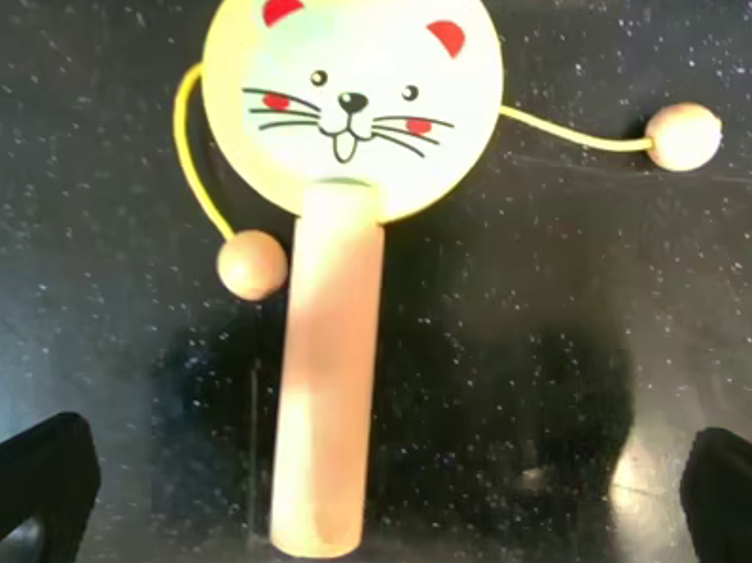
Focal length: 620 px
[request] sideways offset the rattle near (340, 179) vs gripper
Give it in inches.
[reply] left: 0.3 inches
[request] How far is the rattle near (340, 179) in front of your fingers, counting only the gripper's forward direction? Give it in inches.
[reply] 0.6 inches
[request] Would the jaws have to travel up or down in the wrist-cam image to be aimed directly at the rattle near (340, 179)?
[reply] up
